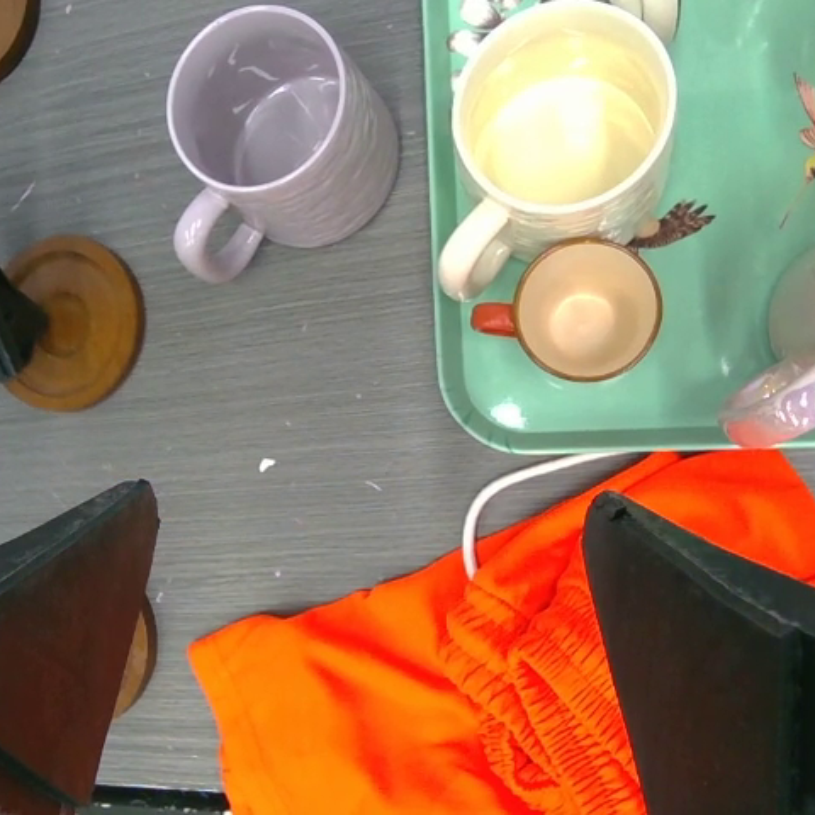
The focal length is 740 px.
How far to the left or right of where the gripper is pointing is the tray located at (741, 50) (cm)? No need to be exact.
18 cm to the right.

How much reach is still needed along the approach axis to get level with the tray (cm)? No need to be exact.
29 cm.

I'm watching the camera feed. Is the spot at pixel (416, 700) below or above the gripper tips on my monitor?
Below.

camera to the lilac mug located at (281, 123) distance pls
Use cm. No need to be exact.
42 cm.

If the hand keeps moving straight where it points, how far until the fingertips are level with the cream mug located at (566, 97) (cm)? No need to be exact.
29 cm.

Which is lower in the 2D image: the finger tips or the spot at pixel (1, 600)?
The spot at pixel (1, 600).

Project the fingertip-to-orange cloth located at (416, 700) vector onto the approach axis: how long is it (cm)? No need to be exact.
5 cm.

